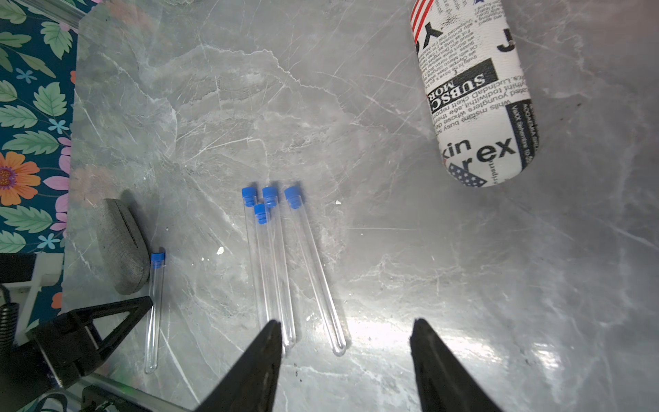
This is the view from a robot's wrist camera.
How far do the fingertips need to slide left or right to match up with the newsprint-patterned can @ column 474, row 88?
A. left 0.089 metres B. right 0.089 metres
B. right 0.089 metres
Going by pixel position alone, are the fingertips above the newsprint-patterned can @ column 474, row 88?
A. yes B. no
B. no
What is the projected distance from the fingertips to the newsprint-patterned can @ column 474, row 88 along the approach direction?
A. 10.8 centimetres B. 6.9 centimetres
A. 10.8 centimetres
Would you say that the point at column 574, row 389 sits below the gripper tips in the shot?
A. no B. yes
B. yes
